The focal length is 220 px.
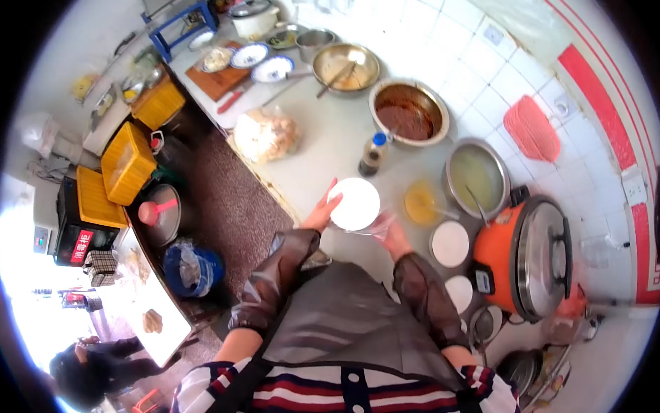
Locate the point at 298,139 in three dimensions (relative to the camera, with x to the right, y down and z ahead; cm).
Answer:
(-10.1, -21.6, 67.9)

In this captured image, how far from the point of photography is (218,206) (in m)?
1.425

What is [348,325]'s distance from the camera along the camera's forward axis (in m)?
0.267

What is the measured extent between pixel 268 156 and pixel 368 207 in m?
0.358

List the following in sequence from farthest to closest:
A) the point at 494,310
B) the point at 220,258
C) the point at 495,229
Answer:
the point at 220,258
the point at 494,310
the point at 495,229

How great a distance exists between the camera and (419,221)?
0.610 metres

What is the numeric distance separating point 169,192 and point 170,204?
90mm

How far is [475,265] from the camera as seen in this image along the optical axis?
0.554 m

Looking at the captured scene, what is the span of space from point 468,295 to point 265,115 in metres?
0.874

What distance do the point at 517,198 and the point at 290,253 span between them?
25.51 inches

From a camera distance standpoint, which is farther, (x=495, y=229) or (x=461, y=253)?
(x=461, y=253)

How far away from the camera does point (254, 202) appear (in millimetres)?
1452

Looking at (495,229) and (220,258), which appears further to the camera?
(220,258)

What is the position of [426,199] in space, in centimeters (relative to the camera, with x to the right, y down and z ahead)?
(30.5, -2.4, 65.2)

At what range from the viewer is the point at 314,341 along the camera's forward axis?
0.733ft

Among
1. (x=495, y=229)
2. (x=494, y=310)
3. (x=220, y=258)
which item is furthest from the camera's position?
(x=220, y=258)

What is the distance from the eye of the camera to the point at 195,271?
1.110 metres

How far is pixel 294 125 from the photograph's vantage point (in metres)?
0.638

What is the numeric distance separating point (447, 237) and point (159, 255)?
4.819ft

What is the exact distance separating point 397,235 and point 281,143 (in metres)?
0.415

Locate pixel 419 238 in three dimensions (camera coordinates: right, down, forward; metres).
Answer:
(0.262, 0.093, 0.602)

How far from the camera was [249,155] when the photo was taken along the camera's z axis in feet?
2.099
